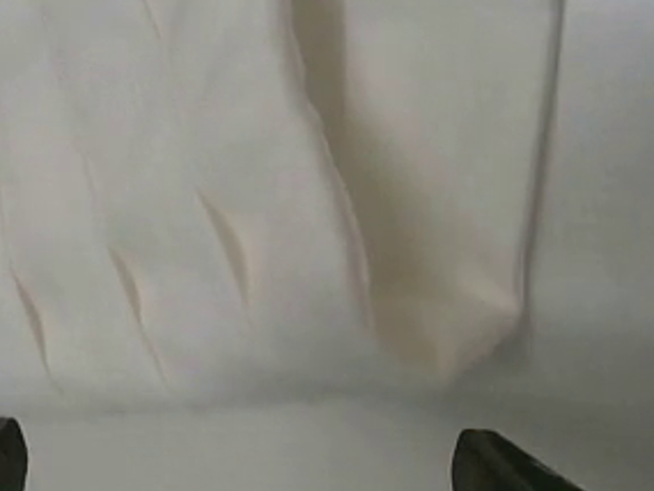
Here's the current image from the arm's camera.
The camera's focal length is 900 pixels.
What depth would a depth sensor at the camera report for the surface at (343,382)? (Unit: millimeters)
Approx. 225mm
For my depth test, please say which of the surface at (542,125) and the surface at (180,108) is the farther object.
The surface at (180,108)
how far away is the surface at (193,49) from the camera in this shot
(Unit: millimeters)
Approx. 237mm
distance the surface at (193,49) and the surface at (352,246)
(Unit: millimeters)
Approx. 71mm
